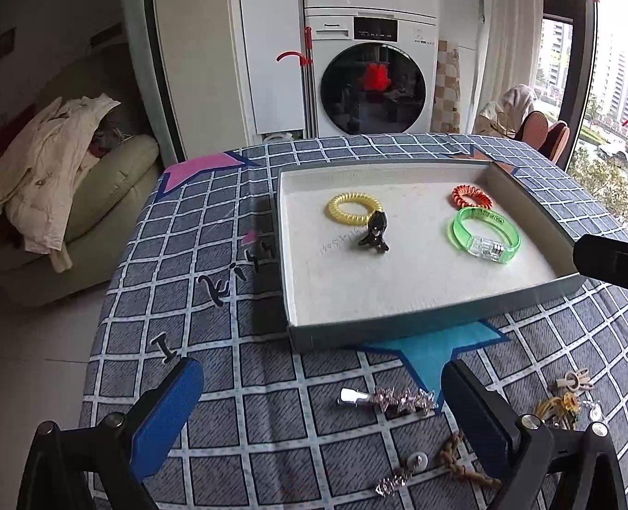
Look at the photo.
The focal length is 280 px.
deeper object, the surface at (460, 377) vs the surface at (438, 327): the surface at (438, 327)
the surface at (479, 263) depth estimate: 23.1 cm
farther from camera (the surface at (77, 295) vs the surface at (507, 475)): the surface at (77, 295)
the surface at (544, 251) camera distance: 24.0 cm
